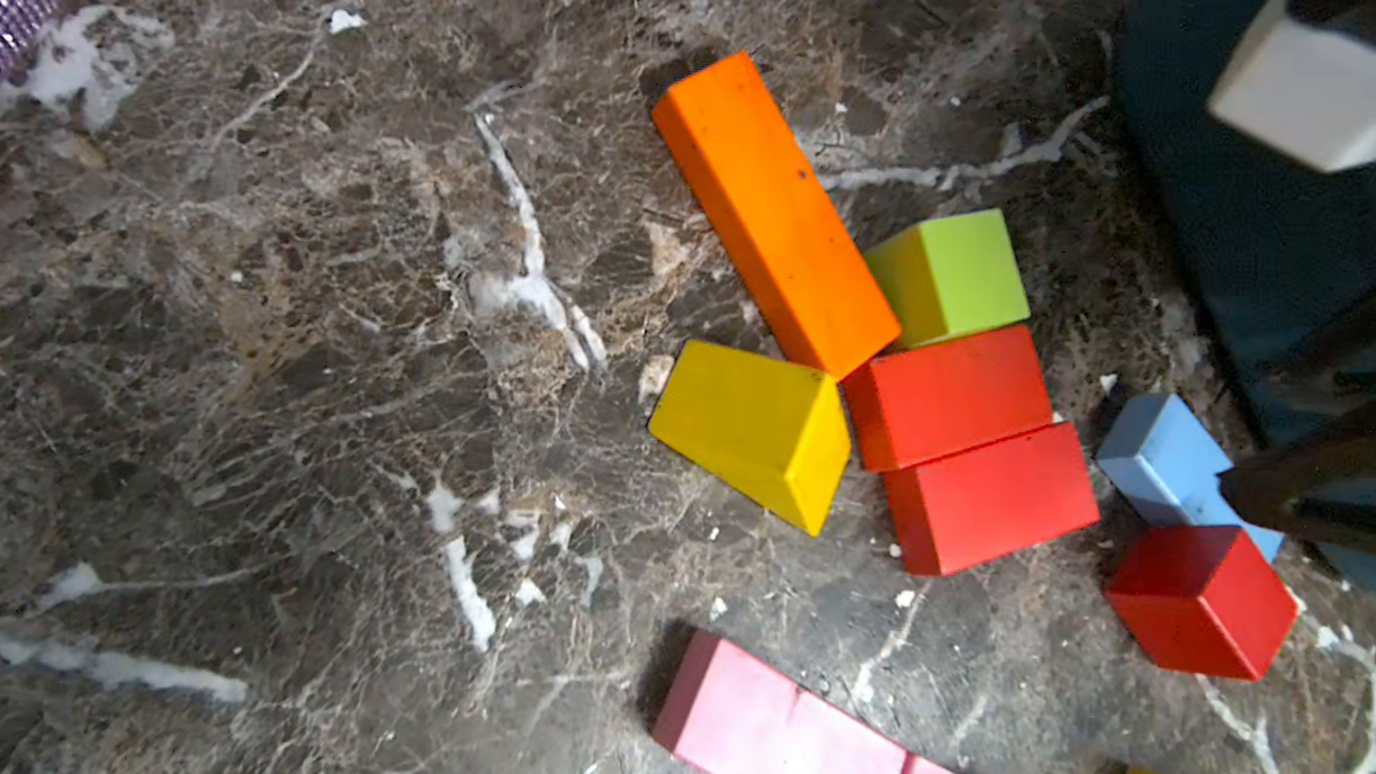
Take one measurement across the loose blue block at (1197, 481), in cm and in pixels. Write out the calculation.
True size ≈ 3.2 cm
Edge pixels: (1148, 521), (1229, 457)
Apparent size = √((1229 - 1148)² + (521 - 457)²) = 103 px
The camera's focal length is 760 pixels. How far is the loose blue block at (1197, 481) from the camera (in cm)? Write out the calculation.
Distance from the camera = focal length × true size / apparent size = 760 × 3.2 / 103 = 23.6 cm
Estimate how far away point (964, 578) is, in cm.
22.4
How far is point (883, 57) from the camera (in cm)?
24.7
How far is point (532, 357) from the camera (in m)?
0.197
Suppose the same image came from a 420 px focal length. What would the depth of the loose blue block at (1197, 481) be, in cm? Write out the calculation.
Distance from the camera = focal length × true size / apparent size = 420 × 3.2 / 103 = 13.0 cm
